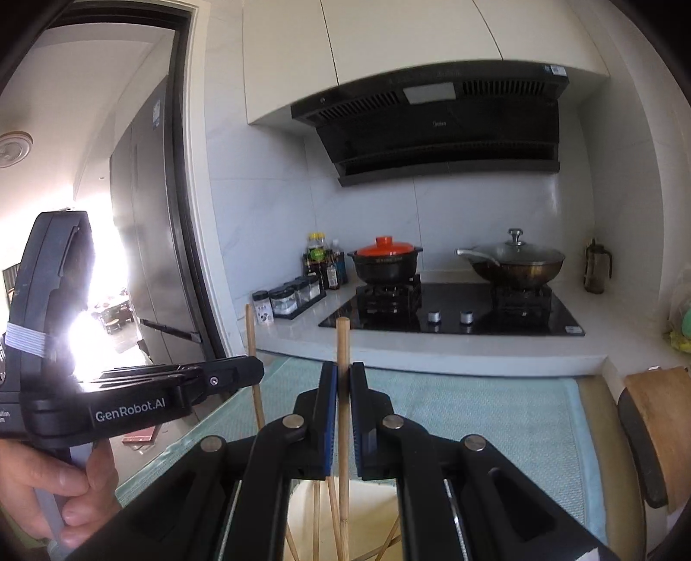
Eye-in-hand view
What is the distance between the camera and the surface at <419, 386> (cm)? Tell me briefly.
52.2cm.

What is the distance between the camera and the surface at <464, 246> (cm)? Tell me briefly.
95.8cm.

What is the distance between the camera and the surface at <533, 249> (cm)? Tell me briefly.
59.0cm.

What is the distance between the camera and the surface at <333, 310> (cm)? Tell me briefly.
88.9cm.

What is the distance between the camera and the surface at <393, 191> (cm)? Tell me briefly.
101.1cm.

